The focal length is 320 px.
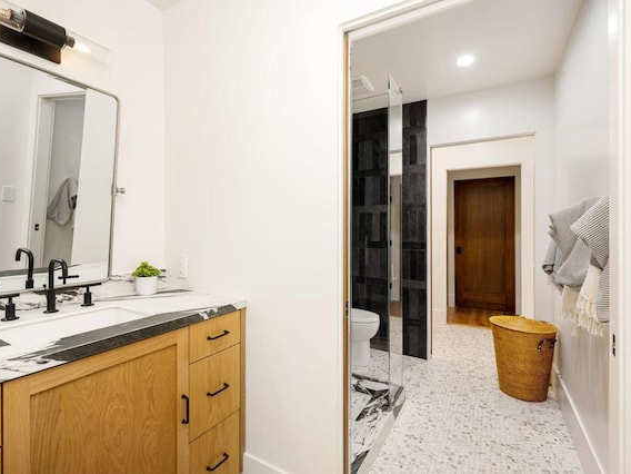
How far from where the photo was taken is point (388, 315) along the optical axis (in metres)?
2.60

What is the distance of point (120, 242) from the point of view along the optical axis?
174cm

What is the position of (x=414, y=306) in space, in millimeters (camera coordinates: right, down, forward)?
(979, 688, 3213)

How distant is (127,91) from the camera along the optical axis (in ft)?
5.74

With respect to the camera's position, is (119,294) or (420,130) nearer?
(119,294)

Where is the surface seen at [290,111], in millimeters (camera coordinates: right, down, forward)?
(-118, -582, 1493)

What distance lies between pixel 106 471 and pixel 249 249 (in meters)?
0.98

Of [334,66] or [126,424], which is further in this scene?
[334,66]

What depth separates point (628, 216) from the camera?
903mm

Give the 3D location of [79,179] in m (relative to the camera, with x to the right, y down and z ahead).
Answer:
(-1.18, -0.29, 1.56)

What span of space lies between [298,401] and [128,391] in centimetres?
73

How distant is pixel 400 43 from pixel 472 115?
119 cm

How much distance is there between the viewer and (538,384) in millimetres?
2357

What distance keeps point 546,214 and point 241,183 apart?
8.27 ft

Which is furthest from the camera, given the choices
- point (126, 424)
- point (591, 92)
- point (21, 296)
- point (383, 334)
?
point (383, 334)

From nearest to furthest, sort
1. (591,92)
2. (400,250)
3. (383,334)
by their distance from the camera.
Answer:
(591,92) < (383,334) < (400,250)

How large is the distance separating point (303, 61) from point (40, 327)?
157 centimetres

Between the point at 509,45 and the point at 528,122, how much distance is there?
2.56ft

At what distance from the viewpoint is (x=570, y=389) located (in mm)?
2114

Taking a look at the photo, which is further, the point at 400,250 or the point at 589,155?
the point at 400,250

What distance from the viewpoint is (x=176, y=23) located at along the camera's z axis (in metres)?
1.87

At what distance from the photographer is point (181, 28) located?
185 centimetres

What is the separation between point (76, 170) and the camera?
5.08ft
